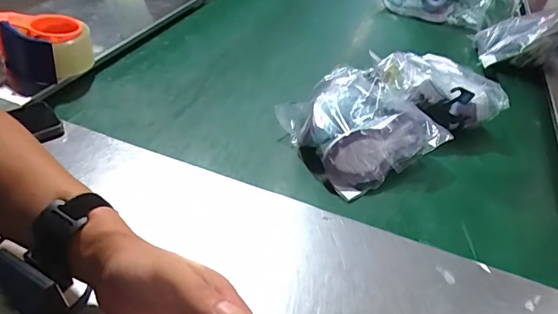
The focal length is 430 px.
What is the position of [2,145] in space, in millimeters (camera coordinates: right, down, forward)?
(-240, -10, 369)

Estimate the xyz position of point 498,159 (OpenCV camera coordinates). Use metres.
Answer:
(0.350, 0.004, 0.687)

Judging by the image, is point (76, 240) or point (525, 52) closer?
point (76, 240)

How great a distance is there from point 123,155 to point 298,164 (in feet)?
0.807

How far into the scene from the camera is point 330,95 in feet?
2.154

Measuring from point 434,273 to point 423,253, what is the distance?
0.028 m

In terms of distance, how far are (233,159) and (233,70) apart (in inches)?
9.46

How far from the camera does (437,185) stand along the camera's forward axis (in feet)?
2.130

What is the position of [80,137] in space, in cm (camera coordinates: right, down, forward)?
(-26.5, -2.6, 57.1)

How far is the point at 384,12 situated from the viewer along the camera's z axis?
3.901 feet

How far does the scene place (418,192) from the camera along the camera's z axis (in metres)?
0.621

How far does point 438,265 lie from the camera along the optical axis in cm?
48.4

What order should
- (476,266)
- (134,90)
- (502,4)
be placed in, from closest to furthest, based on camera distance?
(476,266) → (134,90) → (502,4)

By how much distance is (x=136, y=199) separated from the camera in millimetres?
564

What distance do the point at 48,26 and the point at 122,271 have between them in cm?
50.2

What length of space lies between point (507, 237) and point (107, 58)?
714 millimetres

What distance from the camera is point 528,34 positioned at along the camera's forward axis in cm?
97.3

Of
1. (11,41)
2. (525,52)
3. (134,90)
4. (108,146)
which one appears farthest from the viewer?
(525,52)

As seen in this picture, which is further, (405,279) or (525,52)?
(525,52)

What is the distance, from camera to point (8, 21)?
65.2 centimetres

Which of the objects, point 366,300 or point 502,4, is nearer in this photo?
point 366,300

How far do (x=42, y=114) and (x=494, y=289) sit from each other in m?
0.607

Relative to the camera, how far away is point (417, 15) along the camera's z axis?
3.816 ft
